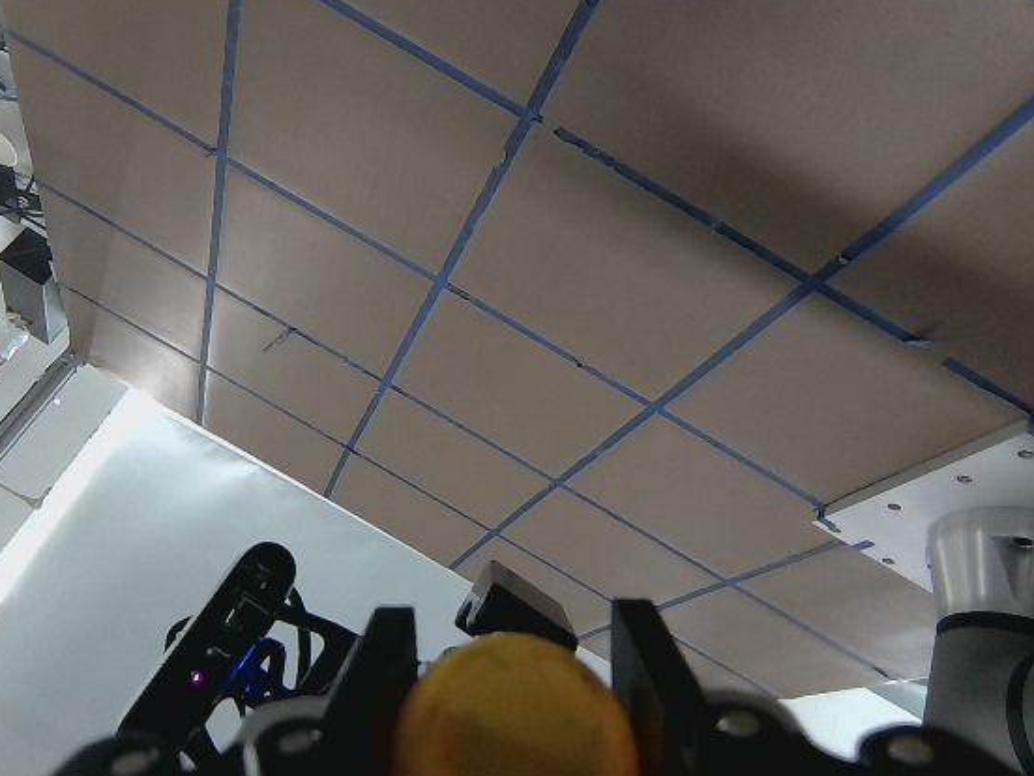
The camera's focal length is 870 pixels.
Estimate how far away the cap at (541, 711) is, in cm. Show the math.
Physical size: about 3.2 cm
Endpoints: (403, 711), (624, 711)
Size in the image = 624 - 403 = 221 px
Depth = focal length * physical size / size in the image = 870 * 3.2 / 221 = 12.6 cm
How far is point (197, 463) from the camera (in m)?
2.612
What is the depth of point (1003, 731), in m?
0.605
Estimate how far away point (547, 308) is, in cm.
79.5
